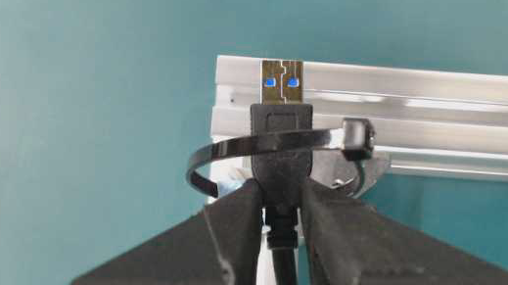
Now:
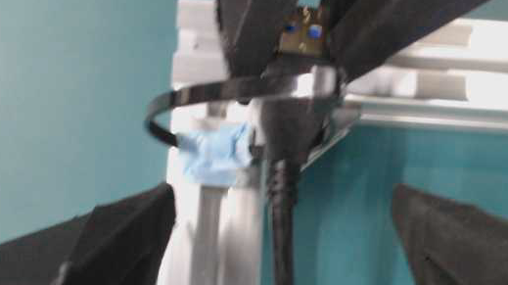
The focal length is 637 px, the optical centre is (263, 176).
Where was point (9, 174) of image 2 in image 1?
[51, 222]
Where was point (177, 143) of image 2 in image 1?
[216, 193]
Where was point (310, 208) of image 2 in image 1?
hidden
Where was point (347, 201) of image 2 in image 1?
hidden
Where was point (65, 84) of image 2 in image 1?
[105, 136]
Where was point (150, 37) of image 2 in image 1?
[186, 91]
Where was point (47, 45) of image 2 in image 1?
[89, 99]
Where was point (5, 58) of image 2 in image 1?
[49, 111]
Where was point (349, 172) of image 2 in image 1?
hidden
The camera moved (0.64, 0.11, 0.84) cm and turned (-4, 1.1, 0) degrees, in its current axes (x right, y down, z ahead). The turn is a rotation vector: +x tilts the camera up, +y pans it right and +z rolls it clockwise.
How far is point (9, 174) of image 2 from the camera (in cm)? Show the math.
Same point in image 1: (51, 222)
Lens distortion: small
With the camera's turn undone = (51, 222) rotated by (4, -1.1, 0) degrees = (38, 178)
Parallax in x = 38 − 9 = 29 px
Pixels from centre = 38 − 263 = -225 px
Depth = (focal length × move right − pixels from centre × move ahead) ÷ parallax = (637 × 0.64 − (-225) × 0.84) ÷ 29 = (407.68 − (-189)) ÷ 29 = 596.68 ÷ 29 = 20.6 cm
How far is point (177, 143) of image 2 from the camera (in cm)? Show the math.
Same point in image 1: (216, 193)
Lens distortion: small
With the camera's turn undone = (216, 193) rotated by (4, -1.1, 0) degrees = (204, 148)
Parallax in x = 204 − 177 = 27 px
Pixels from centre = 204 − 263 = -59 px
Depth = (focal length × move right − pixels from centre × move ahead) ÷ parallax = (637 × 0.64 − (-59) × 0.84) ÷ 27 = (407.68 − (-49.56)) ÷ 27 = 457.24 ÷ 27 = 16.9 cm
